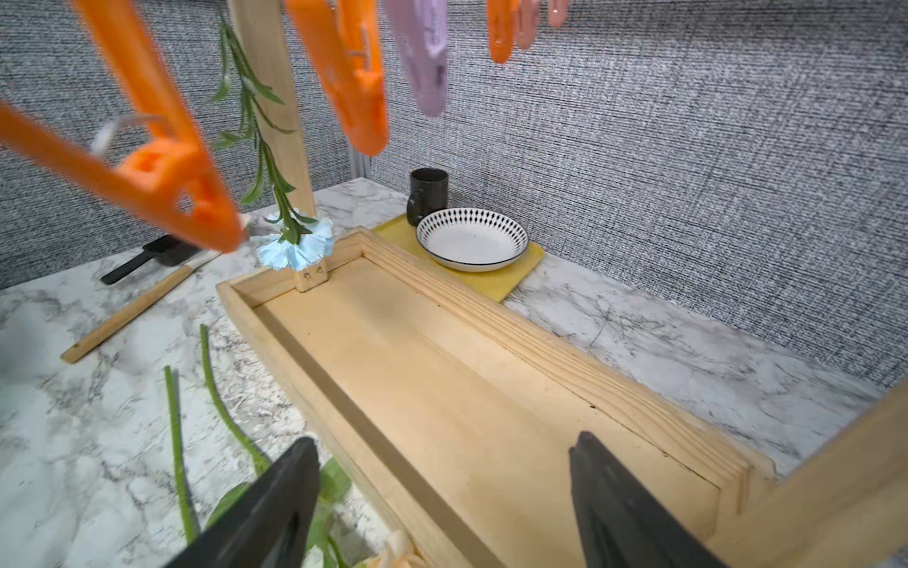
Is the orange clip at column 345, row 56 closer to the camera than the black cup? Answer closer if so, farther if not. Closer
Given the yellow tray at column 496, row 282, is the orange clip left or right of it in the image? Left
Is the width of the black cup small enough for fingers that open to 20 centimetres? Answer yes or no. Yes
